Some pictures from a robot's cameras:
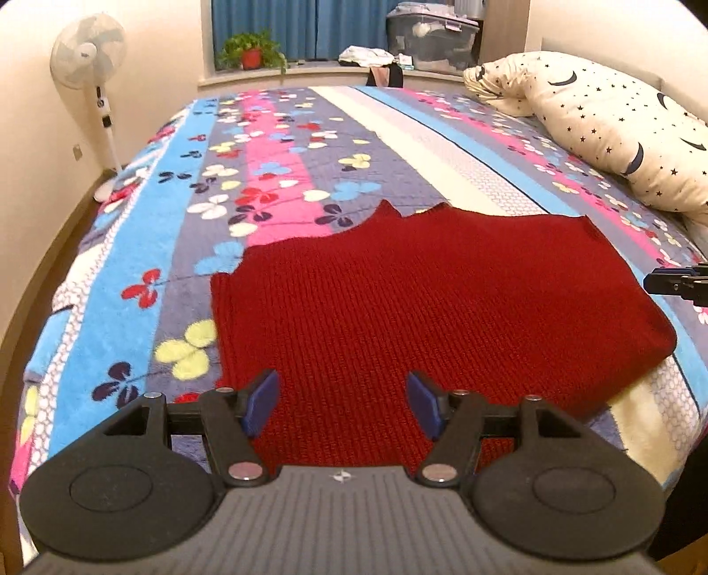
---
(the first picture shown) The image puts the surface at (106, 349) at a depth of 263 mm.
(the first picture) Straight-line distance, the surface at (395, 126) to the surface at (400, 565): 958 mm.
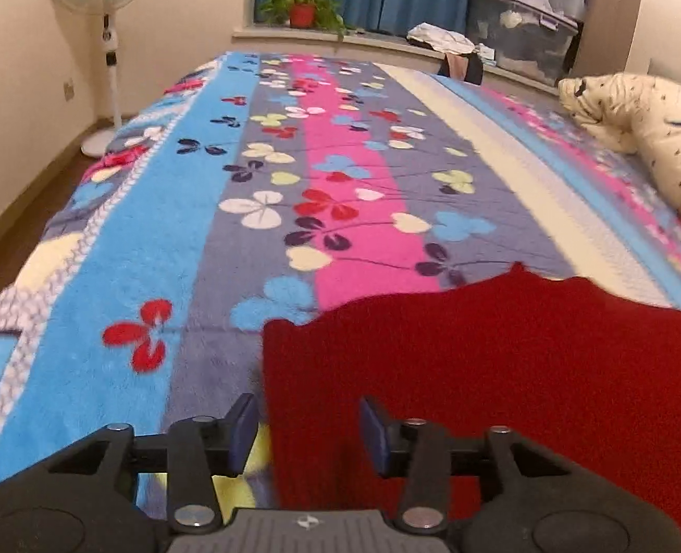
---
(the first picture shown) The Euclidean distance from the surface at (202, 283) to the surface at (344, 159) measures 408 mm.
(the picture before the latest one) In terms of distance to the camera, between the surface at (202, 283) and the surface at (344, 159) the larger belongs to the surface at (344, 159).
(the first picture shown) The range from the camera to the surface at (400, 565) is 37 mm.
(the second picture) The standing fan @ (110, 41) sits 1265 mm from the camera.
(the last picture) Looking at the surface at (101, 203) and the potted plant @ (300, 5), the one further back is the potted plant @ (300, 5).
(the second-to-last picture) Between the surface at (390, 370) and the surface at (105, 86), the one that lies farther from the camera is the surface at (105, 86).
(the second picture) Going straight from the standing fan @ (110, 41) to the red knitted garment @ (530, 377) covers 1897 mm.
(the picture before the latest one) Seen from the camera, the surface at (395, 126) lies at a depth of 832 mm.
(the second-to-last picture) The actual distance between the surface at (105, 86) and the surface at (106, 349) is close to 1939 mm.
